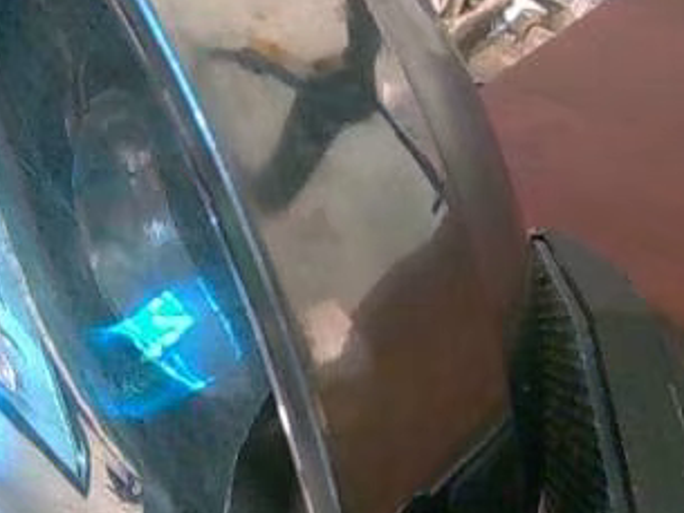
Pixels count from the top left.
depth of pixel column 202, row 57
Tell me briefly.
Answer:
The depth of pixel column 202, row 57 is 6 centimeters.
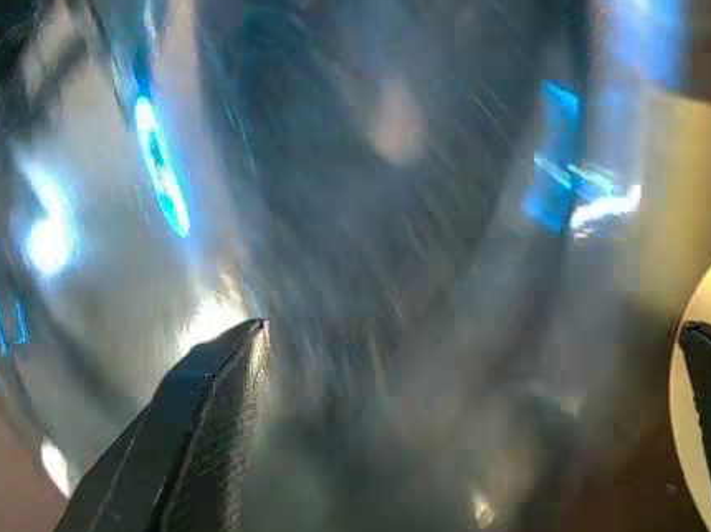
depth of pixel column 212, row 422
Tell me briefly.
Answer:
The depth of pixel column 212, row 422 is 8 centimeters.
